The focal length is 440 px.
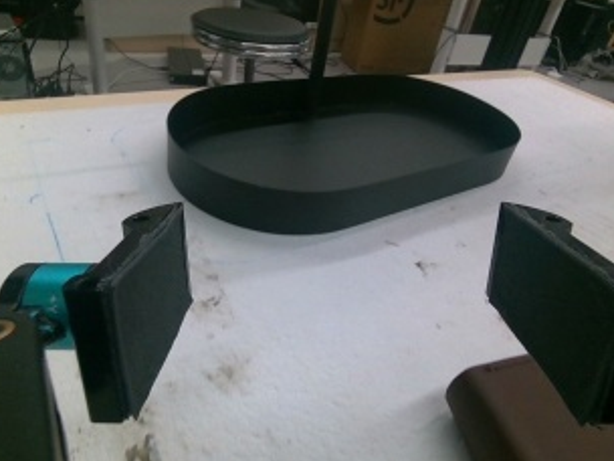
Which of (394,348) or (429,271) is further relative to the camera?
(429,271)

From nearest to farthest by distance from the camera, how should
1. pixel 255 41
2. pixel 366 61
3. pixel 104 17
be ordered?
pixel 255 41 → pixel 104 17 → pixel 366 61

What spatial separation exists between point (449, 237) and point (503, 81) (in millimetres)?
415

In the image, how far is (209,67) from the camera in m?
2.147

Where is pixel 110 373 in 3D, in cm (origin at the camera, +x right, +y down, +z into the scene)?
(-3.2, 2.3, 7.0)

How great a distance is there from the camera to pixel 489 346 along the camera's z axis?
20.9 centimetres

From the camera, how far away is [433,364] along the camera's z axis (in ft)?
0.640

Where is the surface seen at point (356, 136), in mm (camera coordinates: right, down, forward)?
(42, -80, 372)

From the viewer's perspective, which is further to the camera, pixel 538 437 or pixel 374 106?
pixel 374 106

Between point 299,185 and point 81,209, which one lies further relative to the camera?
point 299,185

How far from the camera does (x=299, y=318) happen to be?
0.204 metres

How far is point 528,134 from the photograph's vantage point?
0.446 m

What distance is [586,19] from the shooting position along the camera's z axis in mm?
3343

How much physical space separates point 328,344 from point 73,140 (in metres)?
0.227

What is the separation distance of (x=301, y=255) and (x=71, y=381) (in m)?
0.123

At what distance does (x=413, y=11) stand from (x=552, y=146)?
7.484 ft

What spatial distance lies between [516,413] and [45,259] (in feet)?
0.688

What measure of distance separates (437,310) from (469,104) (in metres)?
0.262

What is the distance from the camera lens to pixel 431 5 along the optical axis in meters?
2.376

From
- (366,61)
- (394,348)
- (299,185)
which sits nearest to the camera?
(394,348)

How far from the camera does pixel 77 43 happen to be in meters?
2.144

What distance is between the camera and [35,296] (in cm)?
7.5

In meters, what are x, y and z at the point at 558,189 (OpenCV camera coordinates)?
(0.204, -0.034, 0.356)
